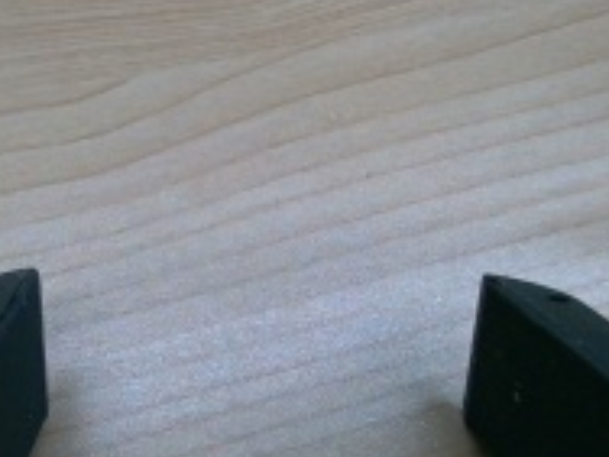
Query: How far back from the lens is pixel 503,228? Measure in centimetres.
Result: 14 cm
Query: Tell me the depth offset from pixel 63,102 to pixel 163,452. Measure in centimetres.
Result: -3 cm
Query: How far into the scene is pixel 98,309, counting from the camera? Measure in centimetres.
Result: 12 cm
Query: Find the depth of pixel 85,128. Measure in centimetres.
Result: 14 cm
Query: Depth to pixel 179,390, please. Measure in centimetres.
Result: 11 cm
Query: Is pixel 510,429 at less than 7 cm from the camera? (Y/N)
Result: N
